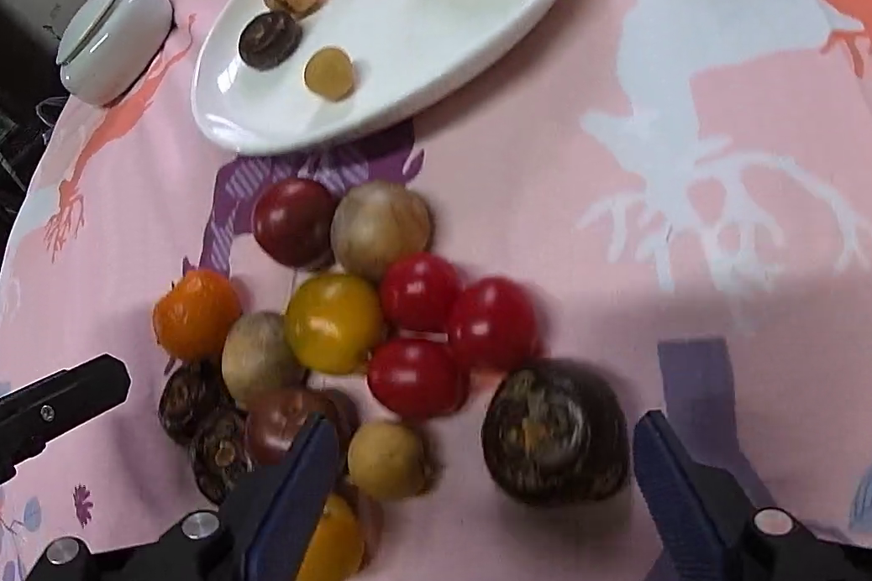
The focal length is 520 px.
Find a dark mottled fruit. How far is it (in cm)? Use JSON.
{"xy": [554, 431], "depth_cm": 14.5}
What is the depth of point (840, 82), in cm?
16.2
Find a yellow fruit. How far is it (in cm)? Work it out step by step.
Position in the image: (333, 322)
Edge pixels: (322, 272), (345, 376)
Apparent span = √((345 - 322)² + (376 - 272)²) = 107 px
Actual span ≈ 3.8 cm
Distance from the camera = focal length × actual span / apparent span = 520 × 3.8 / 107 = 18.5 cm
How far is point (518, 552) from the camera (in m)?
0.159
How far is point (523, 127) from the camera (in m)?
0.213
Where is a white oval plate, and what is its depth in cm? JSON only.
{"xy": [428, 24], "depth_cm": 25.2}
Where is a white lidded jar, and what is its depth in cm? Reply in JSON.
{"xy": [112, 39], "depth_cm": 34.7}
